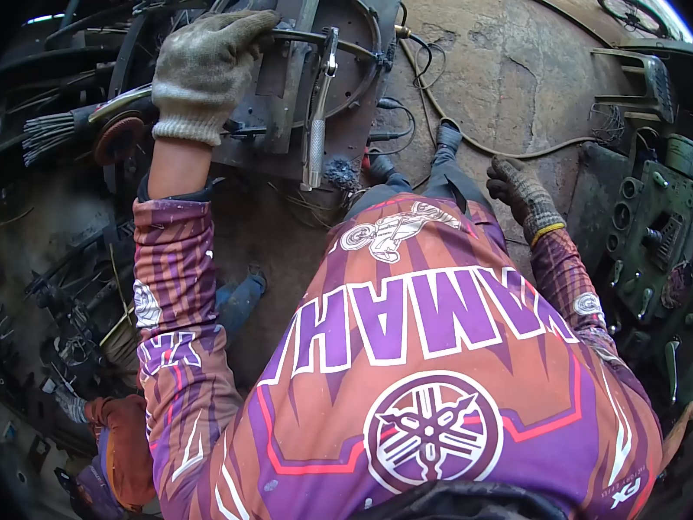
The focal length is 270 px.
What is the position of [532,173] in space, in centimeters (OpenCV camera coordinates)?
(32.1, -15.4, 36.4)

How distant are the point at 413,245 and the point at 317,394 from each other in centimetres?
15.5

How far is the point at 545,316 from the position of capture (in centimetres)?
18.4

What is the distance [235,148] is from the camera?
36.4cm

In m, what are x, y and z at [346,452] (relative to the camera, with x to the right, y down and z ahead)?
(-0.001, 0.118, 0.133)

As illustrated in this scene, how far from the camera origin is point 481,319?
0.186m

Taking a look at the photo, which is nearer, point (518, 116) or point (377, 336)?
point (377, 336)

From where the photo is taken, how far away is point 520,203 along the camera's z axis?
14.18 inches

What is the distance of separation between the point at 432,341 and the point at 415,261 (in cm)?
7.6

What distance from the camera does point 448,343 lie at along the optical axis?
18.1 cm

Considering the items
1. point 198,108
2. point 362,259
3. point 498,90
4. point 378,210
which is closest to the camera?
point 198,108

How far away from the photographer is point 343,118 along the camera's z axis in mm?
319

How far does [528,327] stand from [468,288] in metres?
0.062

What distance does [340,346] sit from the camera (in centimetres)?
19.6

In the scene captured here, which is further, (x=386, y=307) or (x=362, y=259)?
(x=362, y=259)

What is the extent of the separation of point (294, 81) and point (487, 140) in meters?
1.072

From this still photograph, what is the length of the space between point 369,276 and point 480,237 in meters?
0.141

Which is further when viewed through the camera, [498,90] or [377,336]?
[498,90]

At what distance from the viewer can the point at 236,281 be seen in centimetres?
146.1

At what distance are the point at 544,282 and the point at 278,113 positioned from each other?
43.7 cm

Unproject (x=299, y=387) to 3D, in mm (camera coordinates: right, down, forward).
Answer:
(-34, 90, 171)

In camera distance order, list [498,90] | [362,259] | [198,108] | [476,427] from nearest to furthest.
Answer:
[476,427] → [198,108] → [362,259] → [498,90]

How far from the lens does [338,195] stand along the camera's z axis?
1279 millimetres
